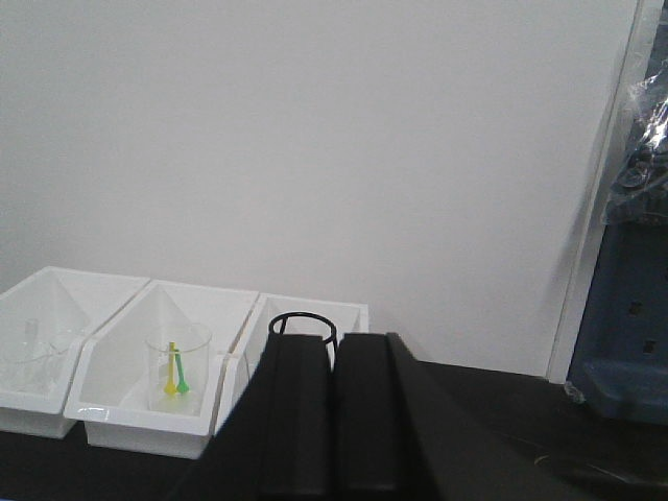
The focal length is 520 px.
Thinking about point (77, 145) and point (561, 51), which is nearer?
point (561, 51)

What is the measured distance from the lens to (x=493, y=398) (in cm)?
73.3

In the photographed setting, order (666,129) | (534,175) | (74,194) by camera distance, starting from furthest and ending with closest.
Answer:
1. (74,194)
2. (534,175)
3. (666,129)

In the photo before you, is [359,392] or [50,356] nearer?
[359,392]

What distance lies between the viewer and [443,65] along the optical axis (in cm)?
68.1

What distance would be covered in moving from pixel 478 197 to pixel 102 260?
570 millimetres

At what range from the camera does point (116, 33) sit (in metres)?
0.70

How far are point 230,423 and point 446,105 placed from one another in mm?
667

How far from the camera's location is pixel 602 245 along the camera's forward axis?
715 millimetres

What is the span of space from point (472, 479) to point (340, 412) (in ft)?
0.09

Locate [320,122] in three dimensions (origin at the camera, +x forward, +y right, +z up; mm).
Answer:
(714, -17, 157)

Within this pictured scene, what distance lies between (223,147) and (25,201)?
1.041 ft

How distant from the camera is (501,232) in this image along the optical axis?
0.74m

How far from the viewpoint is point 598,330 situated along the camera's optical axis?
74.2 cm

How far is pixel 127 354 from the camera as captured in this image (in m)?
0.64

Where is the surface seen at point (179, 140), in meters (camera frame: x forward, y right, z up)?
(0.736, -0.219, 0.136)

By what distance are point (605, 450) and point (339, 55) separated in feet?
1.98

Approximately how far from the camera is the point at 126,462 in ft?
1.82

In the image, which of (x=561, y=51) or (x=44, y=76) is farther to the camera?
(x=44, y=76)

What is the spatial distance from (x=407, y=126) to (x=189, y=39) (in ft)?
1.03

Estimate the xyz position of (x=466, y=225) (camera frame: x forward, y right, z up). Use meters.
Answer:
(0.742, 0.190, 0.014)

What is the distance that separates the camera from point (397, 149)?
0.72 metres

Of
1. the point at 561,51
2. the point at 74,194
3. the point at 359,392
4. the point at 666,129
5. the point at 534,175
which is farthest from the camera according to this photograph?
the point at 74,194
